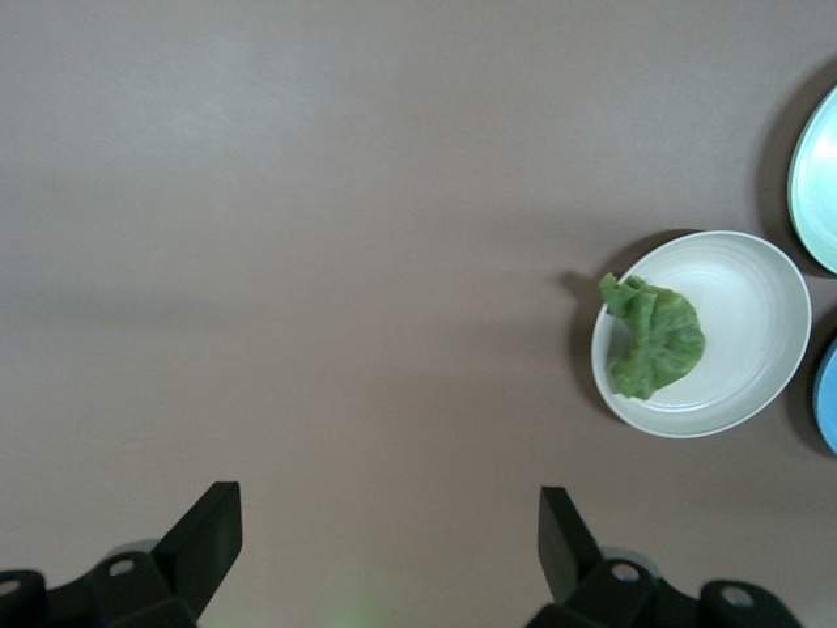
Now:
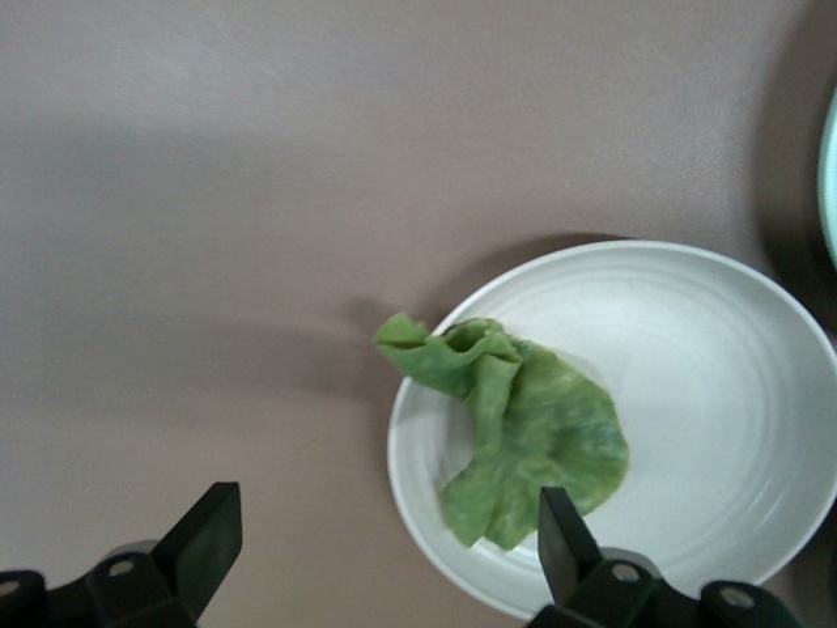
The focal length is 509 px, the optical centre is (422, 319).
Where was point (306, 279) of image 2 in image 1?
[539, 264]
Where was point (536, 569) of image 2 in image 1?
[658, 411]
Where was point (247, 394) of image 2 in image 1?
[501, 330]
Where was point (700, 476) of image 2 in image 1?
[739, 349]
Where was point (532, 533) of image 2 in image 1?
[657, 390]
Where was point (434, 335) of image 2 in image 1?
[620, 283]
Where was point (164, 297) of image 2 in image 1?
[460, 280]
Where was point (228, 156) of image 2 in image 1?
[503, 204]
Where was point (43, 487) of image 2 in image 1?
[370, 401]
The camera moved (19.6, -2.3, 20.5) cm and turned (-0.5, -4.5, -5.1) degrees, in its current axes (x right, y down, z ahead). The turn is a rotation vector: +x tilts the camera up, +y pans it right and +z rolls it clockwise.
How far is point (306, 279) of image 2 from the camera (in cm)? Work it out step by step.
Same point in image 1: (539, 264)
Lens distortion: small
Corrected for the turn = (539, 264) rotated by (0.5, 4.5, 5.1) degrees = (587, 271)
Disparity in x = 587 - 306 = 281 px
Pixels from centre = 587 - 422 = 165 px
Depth = (focal length · move right - pixels from centre · move ahead) / disparity = (509 · 19.6 - 165 · 20.5) / 281 = (9976.4 - 3382.5) / 281 = 6593.9 / 281 = 23.5 cm
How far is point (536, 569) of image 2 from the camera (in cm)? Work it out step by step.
Same point in image 1: (658, 411)
Lens distortion: small
Corrected for the turn = (658, 411) rotated by (0.5, 4.5, 5.1) degrees = (699, 433)
Disparity in x = 699 - 536 = 163 px
Pixels from centre = 699 - 422 = 277 px
Depth = (focal length · move right - pixels from centre · move ahead) / disparity = (509 · 19.6 - 277 · 20.5) / 163 = (9976.4 - 5678.5) / 163 = 4297.9 / 163 = 26.4 cm
